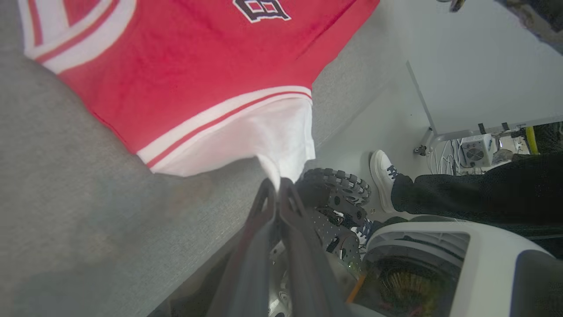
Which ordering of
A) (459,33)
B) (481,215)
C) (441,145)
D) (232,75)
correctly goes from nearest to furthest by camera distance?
1. (232,75)
2. (481,215)
3. (459,33)
4. (441,145)

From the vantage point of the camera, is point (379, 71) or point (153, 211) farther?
point (379, 71)

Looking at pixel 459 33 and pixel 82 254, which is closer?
pixel 82 254

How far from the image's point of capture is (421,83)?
1.030 m

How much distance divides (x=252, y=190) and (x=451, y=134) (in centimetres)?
133.7

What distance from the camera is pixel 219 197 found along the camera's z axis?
0.189m

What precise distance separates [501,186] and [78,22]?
2.906ft

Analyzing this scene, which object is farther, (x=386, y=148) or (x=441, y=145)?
(x=441, y=145)

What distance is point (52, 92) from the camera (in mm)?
119

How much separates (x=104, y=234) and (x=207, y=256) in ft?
0.260

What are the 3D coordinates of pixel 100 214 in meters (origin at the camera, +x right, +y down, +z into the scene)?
(-0.117, 0.030, 0.135)

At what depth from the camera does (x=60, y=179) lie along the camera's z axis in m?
0.122

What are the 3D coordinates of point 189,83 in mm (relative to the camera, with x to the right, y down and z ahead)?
(-67, -63, 156)

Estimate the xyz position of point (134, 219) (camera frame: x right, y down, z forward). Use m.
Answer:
(-0.103, 0.036, 0.148)

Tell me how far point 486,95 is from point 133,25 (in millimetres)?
1244

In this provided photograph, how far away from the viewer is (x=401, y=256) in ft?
0.919

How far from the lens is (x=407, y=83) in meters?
1.177

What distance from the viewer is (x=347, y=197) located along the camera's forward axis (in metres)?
0.551

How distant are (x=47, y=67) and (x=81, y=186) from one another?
0.072m

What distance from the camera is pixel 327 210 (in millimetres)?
521

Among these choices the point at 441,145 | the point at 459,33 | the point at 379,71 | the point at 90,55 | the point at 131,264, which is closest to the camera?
the point at 90,55

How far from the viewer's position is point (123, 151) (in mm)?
143

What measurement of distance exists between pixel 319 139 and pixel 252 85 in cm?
11.7
